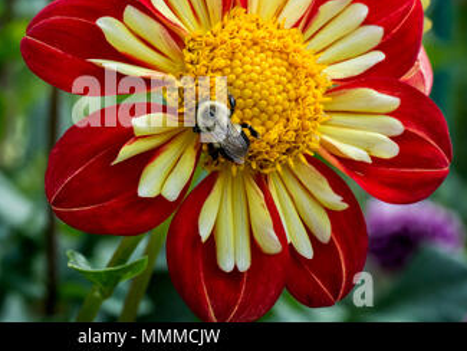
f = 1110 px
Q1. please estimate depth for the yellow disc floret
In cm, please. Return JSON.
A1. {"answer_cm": 21.1}

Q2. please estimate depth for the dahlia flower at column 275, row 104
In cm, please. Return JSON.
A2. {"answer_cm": 21.1}

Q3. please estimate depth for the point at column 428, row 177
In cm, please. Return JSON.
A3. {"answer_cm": 21.1}

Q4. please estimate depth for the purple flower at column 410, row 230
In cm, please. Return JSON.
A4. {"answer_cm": 36.6}

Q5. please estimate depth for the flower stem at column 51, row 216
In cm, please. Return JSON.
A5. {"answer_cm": 27.1}

